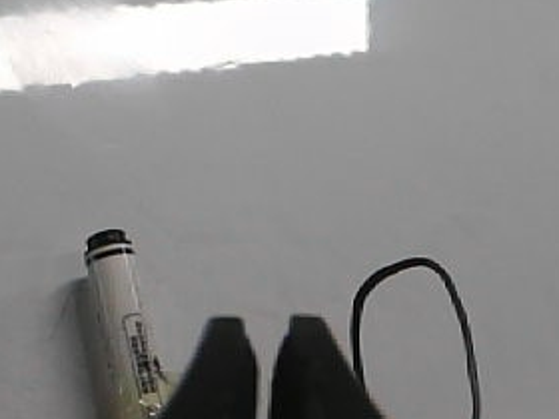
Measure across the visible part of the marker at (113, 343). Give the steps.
Actual span ~ 2.1 cm
Edge pixels: (88, 349), (151, 336)
Span in the image = sqrt((151 - 88)**2 + (349 - 336)**2) = 64 px
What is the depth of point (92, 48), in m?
0.355
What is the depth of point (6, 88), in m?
0.337
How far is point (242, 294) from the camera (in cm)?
33.6
